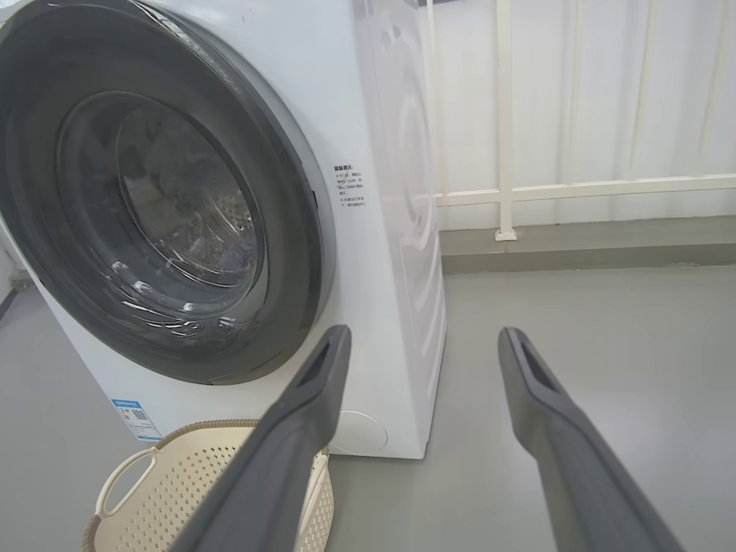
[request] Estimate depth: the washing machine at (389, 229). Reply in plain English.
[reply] Seen from the camera, the washing machine at (389, 229) lies at a depth of 17.4 inches.
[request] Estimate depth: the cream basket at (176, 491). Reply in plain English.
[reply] From the look of it, the cream basket at (176, 491) is 23.5 inches from the camera.
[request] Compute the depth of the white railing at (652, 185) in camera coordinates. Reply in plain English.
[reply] The z-distance from the camera to the white railing at (652, 185) is 41.8 inches.
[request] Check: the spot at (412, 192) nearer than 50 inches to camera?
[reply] Yes.
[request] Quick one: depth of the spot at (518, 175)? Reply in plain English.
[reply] Along the camera's viewing axis, the spot at (518, 175) is 46.6 inches out.
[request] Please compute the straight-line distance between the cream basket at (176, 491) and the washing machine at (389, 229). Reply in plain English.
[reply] As the crow flies, the cream basket at (176, 491) to the washing machine at (389, 229) is 20.5 inches.
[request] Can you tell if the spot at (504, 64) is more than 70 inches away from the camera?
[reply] No.
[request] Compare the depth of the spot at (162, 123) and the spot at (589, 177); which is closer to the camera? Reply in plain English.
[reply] Out of the spot at (162, 123) and the spot at (589, 177), closest to the camera is the spot at (162, 123).
